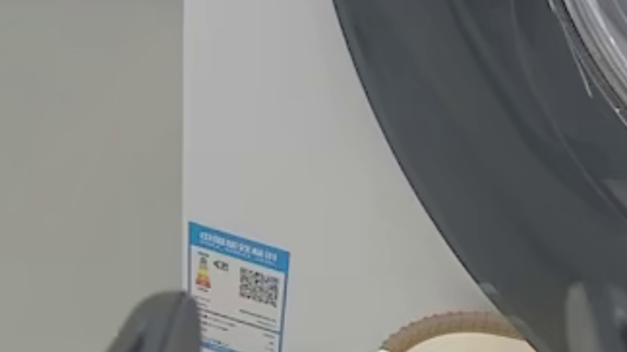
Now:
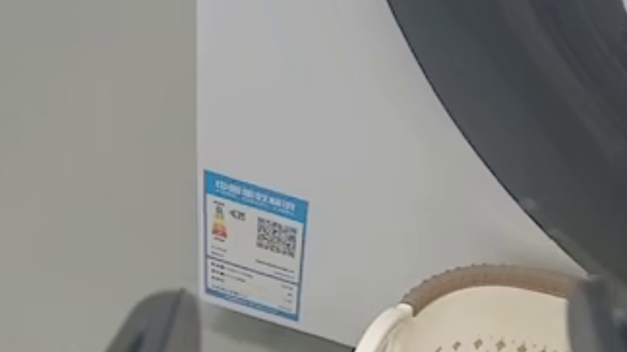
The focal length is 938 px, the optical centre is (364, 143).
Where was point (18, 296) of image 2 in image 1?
[4, 348]
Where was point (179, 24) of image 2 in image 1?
[163, 80]
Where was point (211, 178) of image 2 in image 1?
[196, 230]
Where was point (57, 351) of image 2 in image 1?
out of view
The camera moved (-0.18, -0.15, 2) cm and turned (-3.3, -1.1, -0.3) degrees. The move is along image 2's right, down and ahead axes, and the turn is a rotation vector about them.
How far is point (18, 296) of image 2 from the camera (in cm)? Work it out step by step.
In image 1: (4, 348)
Lens distortion: small
Without the rotation = (4, 348) rotated by (3.3, 1.1, 0.3) degrees = (27, 289)
Shift in x = 27 − 18 = 9 px, too small to triangulate
Estimated depth ≈ 62.3 cm
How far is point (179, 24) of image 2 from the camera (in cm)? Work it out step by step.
In image 1: (163, 80)
Lens distortion: small
Without the rotation = (163, 80) rotated by (3.3, 1.1, 0.3) degrees = (181, 25)
Shift in x = 181 − 179 = 2 px, too small to triangulate
Estimated depth ≈ 88.5 cm
